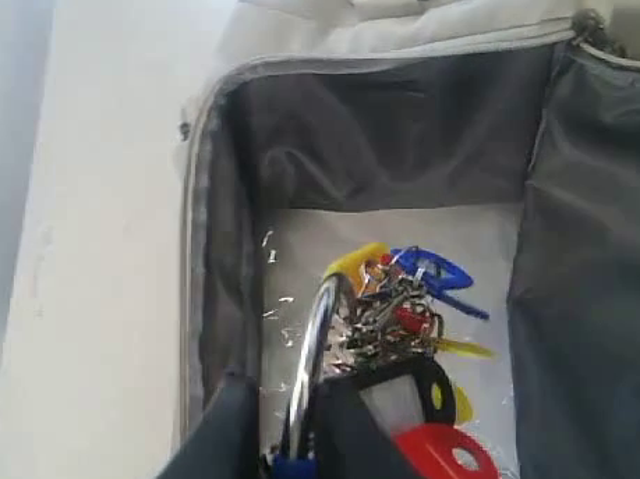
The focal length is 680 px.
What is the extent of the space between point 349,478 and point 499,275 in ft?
1.203

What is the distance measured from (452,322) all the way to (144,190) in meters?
0.331

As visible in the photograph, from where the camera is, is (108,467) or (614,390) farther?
(108,467)

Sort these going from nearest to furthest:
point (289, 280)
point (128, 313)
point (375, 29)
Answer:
1. point (375, 29)
2. point (289, 280)
3. point (128, 313)

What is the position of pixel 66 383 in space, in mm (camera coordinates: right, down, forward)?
(-235, 134, 624)

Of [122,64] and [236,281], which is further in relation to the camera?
[122,64]

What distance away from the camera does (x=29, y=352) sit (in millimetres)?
651

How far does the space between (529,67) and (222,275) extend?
0.205m

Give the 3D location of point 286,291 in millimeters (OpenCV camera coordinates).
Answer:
(-23, 37, 478)

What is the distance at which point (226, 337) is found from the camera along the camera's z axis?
1.353 ft

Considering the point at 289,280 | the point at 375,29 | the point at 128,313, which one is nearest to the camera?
the point at 375,29

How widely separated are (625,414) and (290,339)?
0.205 m

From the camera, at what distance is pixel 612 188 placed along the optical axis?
375mm

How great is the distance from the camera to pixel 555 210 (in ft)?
1.264

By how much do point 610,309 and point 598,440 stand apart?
0.226ft

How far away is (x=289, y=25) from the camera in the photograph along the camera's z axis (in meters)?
0.390

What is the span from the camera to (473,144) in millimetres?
395

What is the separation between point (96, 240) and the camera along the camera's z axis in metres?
0.646

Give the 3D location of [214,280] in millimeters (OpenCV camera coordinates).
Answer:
(-63, 24, 404)

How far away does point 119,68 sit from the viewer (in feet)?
2.250

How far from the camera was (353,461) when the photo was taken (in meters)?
0.088
